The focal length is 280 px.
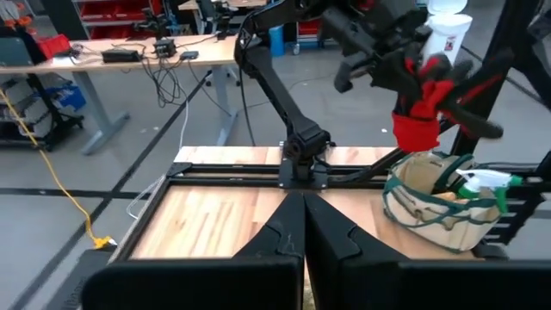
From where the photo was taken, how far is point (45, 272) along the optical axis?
5.053 feet

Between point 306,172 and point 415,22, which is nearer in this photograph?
point 415,22

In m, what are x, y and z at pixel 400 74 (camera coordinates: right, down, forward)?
(0.171, -0.115, 0.385)

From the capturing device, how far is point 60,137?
8.742 ft

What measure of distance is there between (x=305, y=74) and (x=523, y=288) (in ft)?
12.69

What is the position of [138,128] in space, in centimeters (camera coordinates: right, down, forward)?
(-141.5, -29.2, 281.0)

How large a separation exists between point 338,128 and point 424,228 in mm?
2107

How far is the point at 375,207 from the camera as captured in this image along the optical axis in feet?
2.19

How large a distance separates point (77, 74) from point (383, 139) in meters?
2.65

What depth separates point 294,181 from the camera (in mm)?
724

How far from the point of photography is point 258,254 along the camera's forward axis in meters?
0.06

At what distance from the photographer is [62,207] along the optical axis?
194.9 centimetres

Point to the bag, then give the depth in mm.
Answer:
[430, 211], 505 mm

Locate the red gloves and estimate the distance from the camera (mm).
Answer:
(413,129), 409 mm

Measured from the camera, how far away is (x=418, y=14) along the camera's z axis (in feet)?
1.26

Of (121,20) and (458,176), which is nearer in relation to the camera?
(458,176)

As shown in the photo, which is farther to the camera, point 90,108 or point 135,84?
point 135,84

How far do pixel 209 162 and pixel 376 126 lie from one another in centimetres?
210.9

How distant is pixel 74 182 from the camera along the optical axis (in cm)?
218.0
